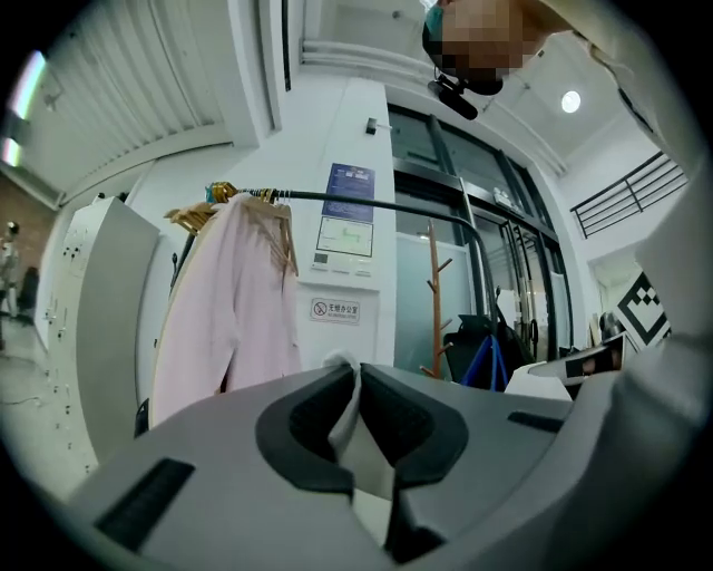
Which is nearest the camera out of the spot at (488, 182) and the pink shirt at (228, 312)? The pink shirt at (228, 312).
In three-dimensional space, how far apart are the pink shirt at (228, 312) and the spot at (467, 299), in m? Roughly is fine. Approximately 1.69 metres.
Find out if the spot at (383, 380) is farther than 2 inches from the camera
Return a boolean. True
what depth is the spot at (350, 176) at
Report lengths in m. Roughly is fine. Approximately 1.01 metres.
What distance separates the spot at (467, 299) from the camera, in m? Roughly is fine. Approximately 1.38 metres.
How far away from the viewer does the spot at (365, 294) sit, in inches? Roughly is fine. Approximately 34 inches.
